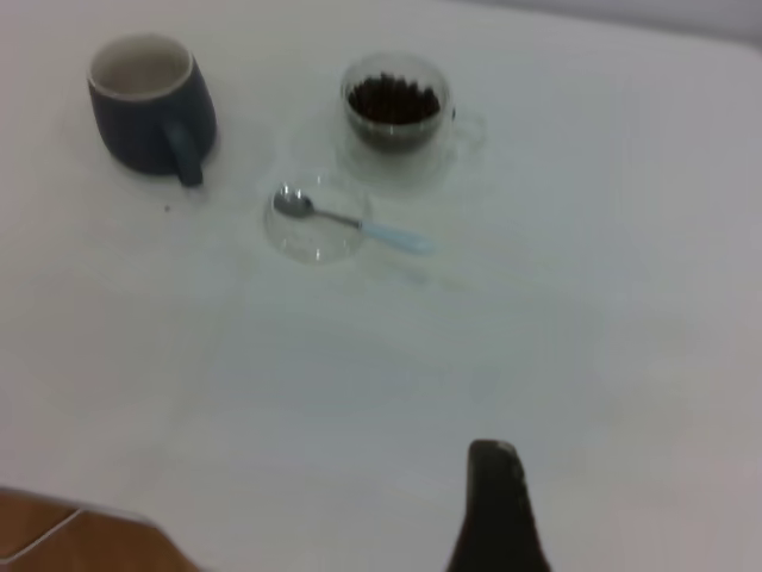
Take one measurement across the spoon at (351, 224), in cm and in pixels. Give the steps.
Real size ≈ 13.4 cm
Edge pixels: (274, 195), (425, 253)
Size in the image = √((425 − 274)² + (253 − 195)²) = 162 px
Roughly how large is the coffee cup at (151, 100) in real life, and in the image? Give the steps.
Real size ≈ 10.7 cm
Edge pixels: (135, 35), (169, 173)
Size in the image = √((169 − 135)² + (173 − 35)²) = 142 px
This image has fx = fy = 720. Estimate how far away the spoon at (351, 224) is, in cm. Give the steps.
Distance = focal length × real size / size in the image = 720 × 13.4 / 162 = 59.6 cm
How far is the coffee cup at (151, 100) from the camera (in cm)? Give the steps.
Distance = focal length × real size / size in the image = 720 × 10.7 / 142 = 54.3 cm
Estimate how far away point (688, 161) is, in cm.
62.9
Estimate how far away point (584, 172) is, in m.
0.62
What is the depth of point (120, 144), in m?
0.57
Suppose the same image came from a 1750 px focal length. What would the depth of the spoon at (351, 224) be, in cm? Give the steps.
Distance = focal length × real size / size in the image = 1750 × 13.4 / 162 = 144.8 cm
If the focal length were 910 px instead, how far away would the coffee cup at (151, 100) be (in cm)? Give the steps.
Distance = focal length × real size / size in the image = 910 × 10.7 / 142 = 68.6 cm
